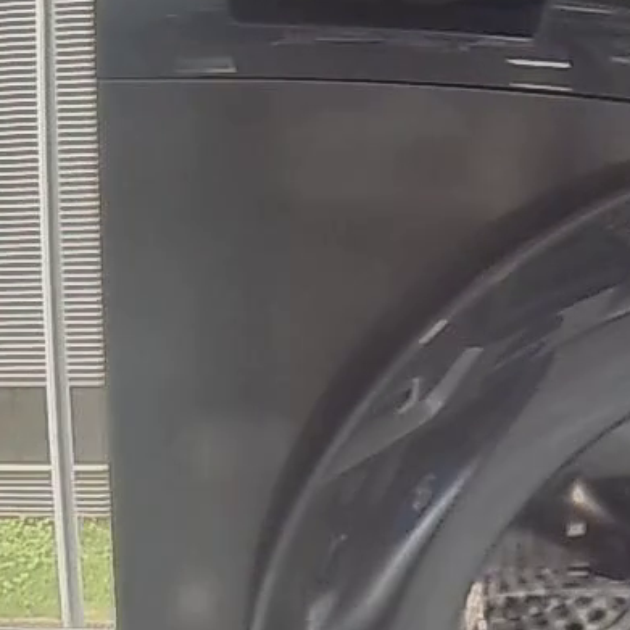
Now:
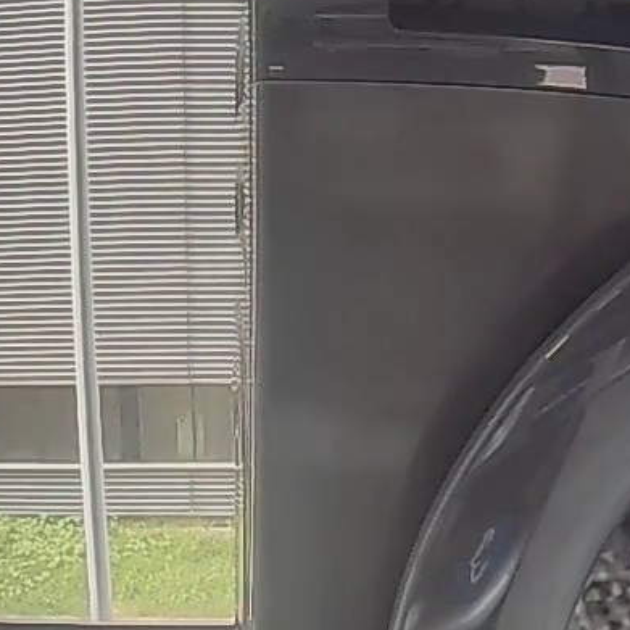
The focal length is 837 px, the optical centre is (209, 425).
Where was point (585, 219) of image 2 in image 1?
[464, 216]
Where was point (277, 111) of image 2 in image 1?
[132, 104]
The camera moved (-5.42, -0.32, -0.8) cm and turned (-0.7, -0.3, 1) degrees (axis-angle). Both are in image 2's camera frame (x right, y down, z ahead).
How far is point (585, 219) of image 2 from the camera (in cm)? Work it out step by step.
Same point in image 1: (464, 216)
Lens distortion: too large to triangulate
Depth by eye: about 31.8 cm
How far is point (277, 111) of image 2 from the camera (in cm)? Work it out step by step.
Same point in image 1: (132, 104)
Lens distortion: too large to triangulate
Depth by eye: about 31.0 cm
